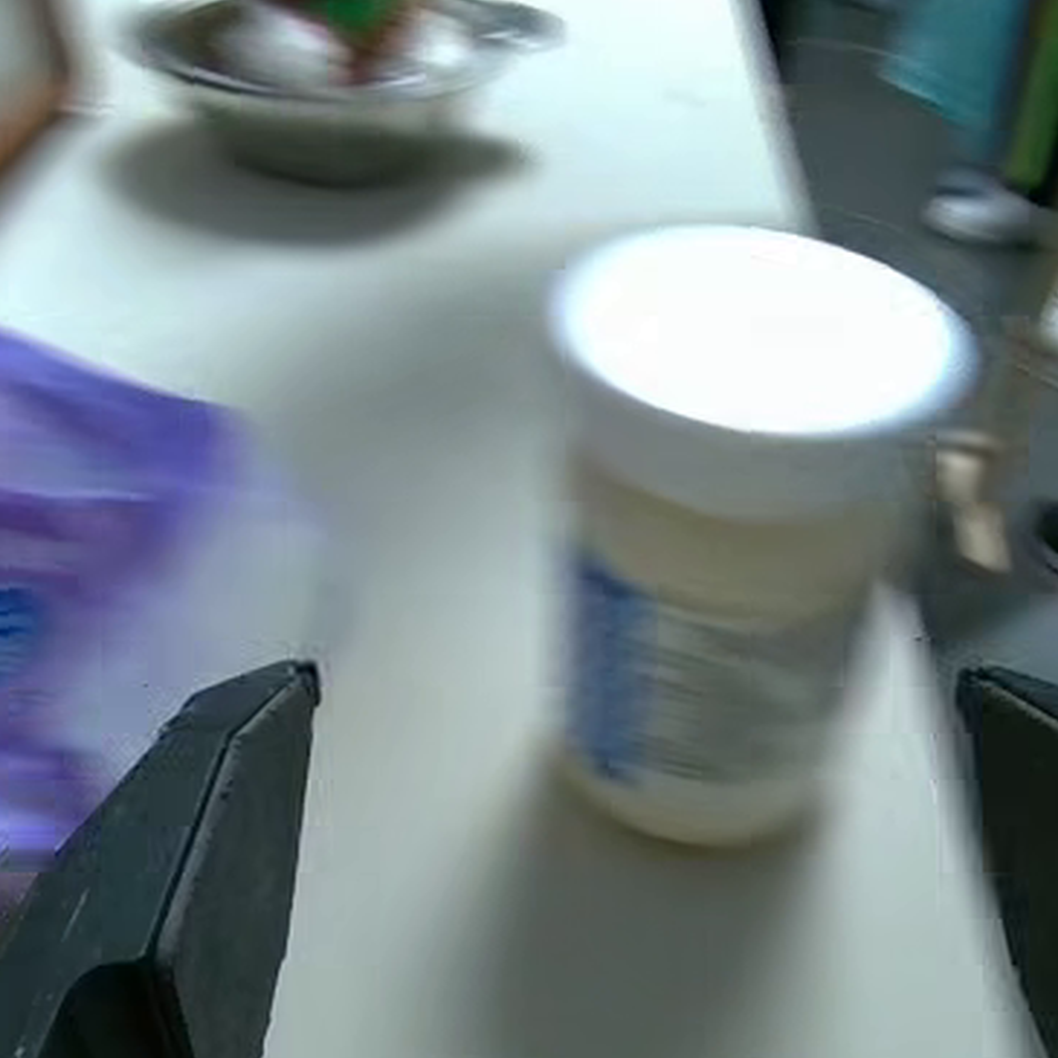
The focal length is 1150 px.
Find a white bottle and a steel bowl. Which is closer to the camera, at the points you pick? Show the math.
White bottle: pixel (769, 378), depth ~ 17.5 cm
Steel bowl: pixel (355, 134), depth ~ 42.9 cm
Compare the depths: 17.5 < 42.9
Closer to the camera: white bottle
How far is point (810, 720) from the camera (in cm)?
21.2
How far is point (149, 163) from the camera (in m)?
0.47
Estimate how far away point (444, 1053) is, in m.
0.20
